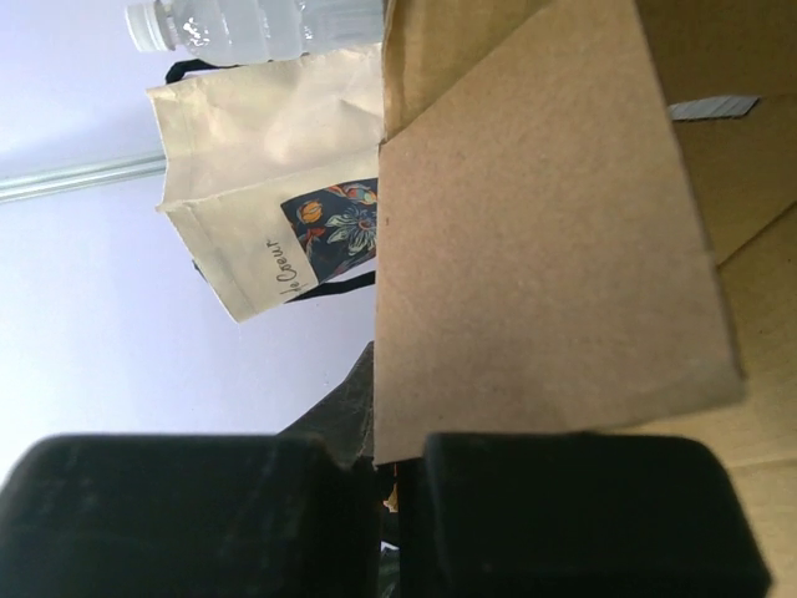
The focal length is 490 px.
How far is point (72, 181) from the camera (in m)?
0.814
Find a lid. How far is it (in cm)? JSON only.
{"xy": [147, 25], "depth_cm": 32.9}
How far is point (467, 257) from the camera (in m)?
0.079
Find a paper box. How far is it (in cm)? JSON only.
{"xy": [552, 302], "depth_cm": 6.7}
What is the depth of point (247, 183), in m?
0.470
